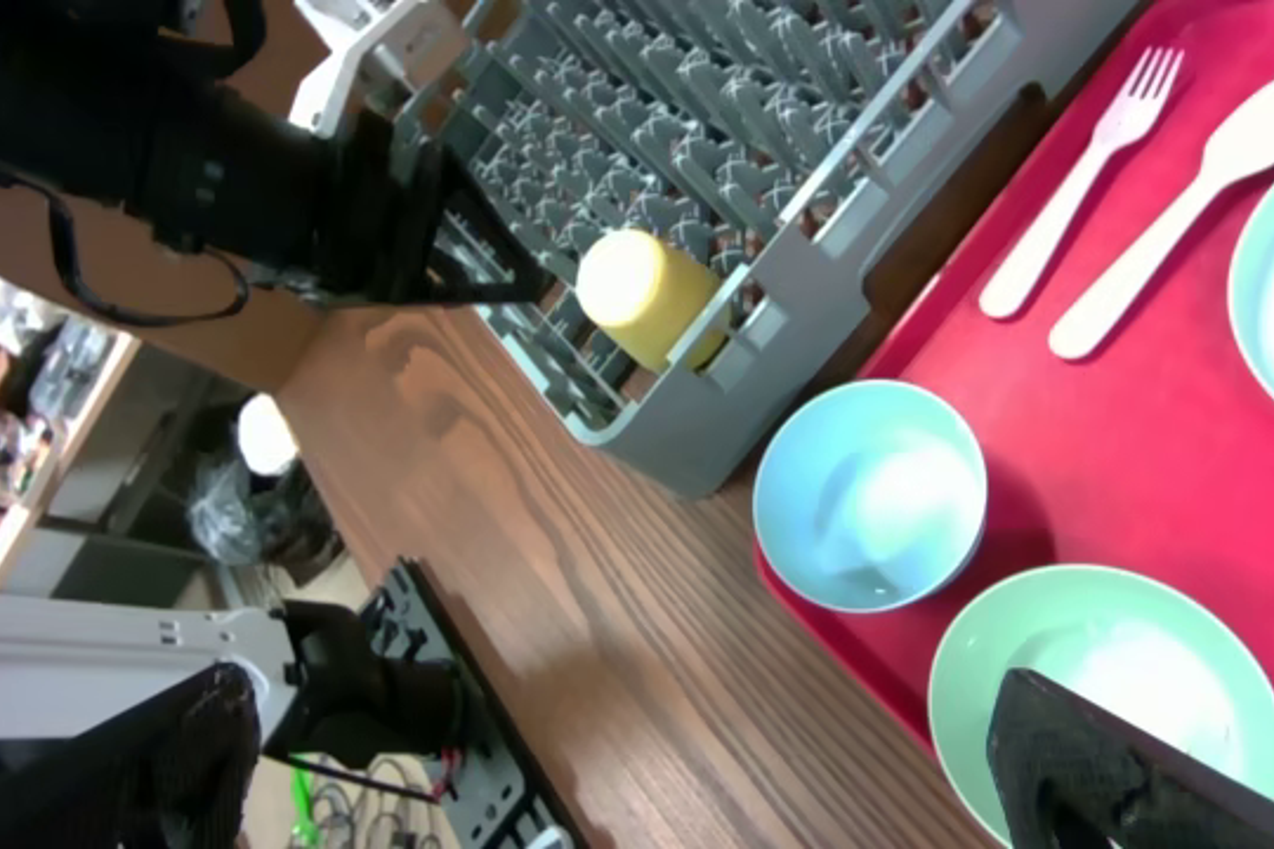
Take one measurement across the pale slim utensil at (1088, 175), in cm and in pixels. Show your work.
Actual size ≈ 16.5 cm
Edges: (994, 316), (1173, 50)
Size in pixels = sqrt((1173 - 994)^2 + (316 - 50)^2) = 321 px
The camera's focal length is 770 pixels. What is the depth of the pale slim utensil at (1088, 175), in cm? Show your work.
Distance from the camera = focal length * actual size / size in pixels = 770 * 16.5 / 321 = 39.6 cm
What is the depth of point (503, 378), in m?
0.667
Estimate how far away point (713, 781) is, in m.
0.429
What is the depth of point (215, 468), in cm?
213.7
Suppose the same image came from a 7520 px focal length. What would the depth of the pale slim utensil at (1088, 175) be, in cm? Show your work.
Distance from the camera = focal length * actual size / size in pixels = 7520 * 16.5 / 321 = 386.5 cm
